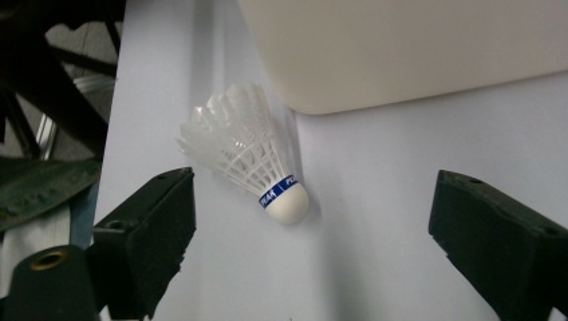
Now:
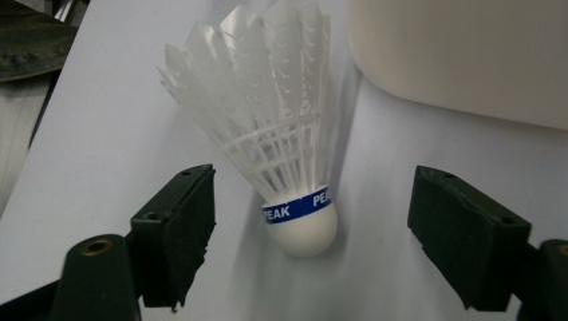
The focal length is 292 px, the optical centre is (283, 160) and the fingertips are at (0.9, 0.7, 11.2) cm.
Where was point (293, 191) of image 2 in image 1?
[273, 181]
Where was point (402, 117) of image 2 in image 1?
[327, 125]
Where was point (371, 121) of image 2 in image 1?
[309, 134]
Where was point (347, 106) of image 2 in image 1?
[292, 132]
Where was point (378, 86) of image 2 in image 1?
[306, 113]
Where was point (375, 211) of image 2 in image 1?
[331, 183]
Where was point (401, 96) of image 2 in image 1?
[325, 113]
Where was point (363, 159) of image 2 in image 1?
[313, 157]
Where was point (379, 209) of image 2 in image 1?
[333, 180]
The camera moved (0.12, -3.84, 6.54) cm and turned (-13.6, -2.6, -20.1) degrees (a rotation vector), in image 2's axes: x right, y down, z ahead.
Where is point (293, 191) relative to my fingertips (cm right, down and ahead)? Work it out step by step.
In image 1: (273, 181)
Lens distortion: small
Without the rotation = (273, 181) rotated by (13.6, 2.6, 20.1) degrees = (292, 110)
Parallax in y = 110 - 191 = -81 px
Pixels from centre = 110 - 160 = -50 px
Depth = (focal length * move down - pixels from centre * move ahead) / parallax = (292 * (-3.84) - (-50) * 6.54) / (-81) = (-1121.28 - (-327)) / (-81) = -794.28 / (-81) = 9.8 cm
Right of the camera = (x - centre x) * depth / focal length = (293 - 283) * 9.8 / 292 = 0.3 cm
Down from the camera = (y - centre y) * depth / focal length = (191 - 160) * 9.8 / 292 = 1.0 cm
Offset = (right, down, depth) - fingertips = (0.3, 1.0, 9.8) - (0.9, 0.7, 11.2) = (-0.6, 0.3, -1.4) cm
Between the fingers? yes
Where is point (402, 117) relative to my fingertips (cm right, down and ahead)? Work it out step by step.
In image 1: (327, 125)
Lens distortion: small
Without the rotation = (327, 125) rotated by (13.6, 2.6, 20.1) degrees = (366, 73)
Parallax in y = 73 - 117 = -44 px
Pixels from centre = 73 - 160 = -87 px
Depth = (focal length * move down - pixels from centre * move ahead) / parallax = (292 * (-3.84) - (-87) * 6.54) / (-44) = (-1121.28 - (-568.98)) / (-44) = -552.3 / (-44) = 12.6 cm
Right of the camera = (x - centre x) * depth / focal length = (402 - 283) * 12.6 / 292 = 5.1 cm
Down from the camera = (y - centre y) * depth / focal length = (117 - 160) * 12.6 / 292 = -1.9 cm
Offset = (right, down, depth) - fingertips = (5.1, -1.9, 12.6) - (0.9, 0.7, 11.2) = (4.2, -2.6, 1.4) cm
Between the fingers? no
